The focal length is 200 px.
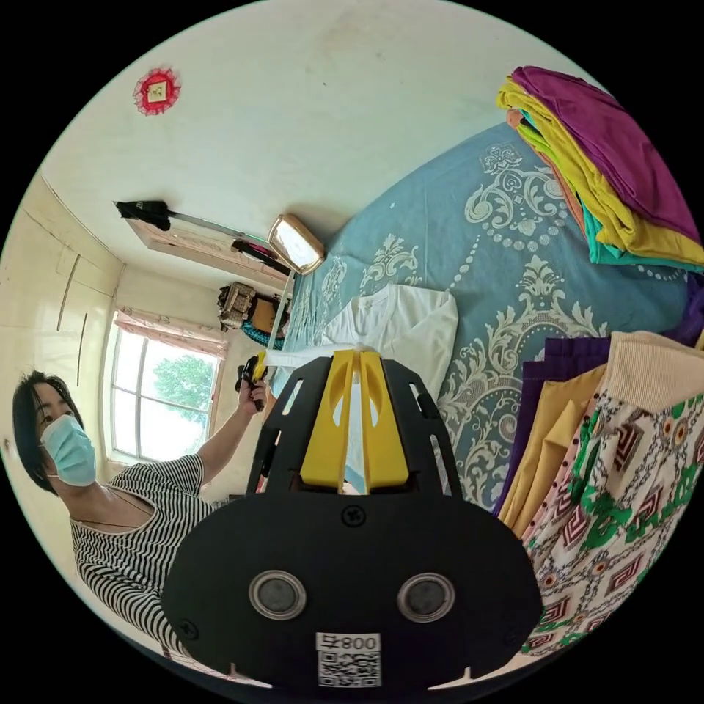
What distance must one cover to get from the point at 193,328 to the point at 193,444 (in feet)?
7.046

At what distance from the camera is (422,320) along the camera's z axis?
407 mm

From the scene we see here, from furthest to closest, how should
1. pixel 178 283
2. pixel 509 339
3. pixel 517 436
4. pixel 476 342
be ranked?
1. pixel 178 283
2. pixel 476 342
3. pixel 509 339
4. pixel 517 436

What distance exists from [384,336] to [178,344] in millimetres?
3586

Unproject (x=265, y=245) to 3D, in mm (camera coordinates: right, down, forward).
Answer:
(-669, -835, 1321)

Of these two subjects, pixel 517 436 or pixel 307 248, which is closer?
pixel 517 436

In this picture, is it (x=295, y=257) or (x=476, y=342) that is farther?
(x=295, y=257)

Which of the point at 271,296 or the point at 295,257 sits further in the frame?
the point at 271,296

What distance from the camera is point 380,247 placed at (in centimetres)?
62.0

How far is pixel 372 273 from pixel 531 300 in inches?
19.35

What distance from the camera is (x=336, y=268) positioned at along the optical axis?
923mm

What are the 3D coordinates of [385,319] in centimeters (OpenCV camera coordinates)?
(7.9, -9.7, 51.7)

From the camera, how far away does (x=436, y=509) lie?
45 mm

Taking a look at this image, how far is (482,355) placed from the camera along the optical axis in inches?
11.17

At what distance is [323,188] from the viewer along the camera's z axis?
0.740 meters

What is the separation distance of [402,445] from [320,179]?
102.4 cm

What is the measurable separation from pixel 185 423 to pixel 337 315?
395.6 cm

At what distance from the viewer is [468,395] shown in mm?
291

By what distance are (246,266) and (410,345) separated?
2.405 meters

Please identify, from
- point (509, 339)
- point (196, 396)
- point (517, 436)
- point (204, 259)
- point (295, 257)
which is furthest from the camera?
point (196, 396)

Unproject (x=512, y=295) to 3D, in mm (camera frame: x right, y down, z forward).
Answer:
(245, -95, 254)

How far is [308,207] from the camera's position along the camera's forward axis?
88.6 centimetres

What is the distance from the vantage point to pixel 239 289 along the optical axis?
92.90 inches
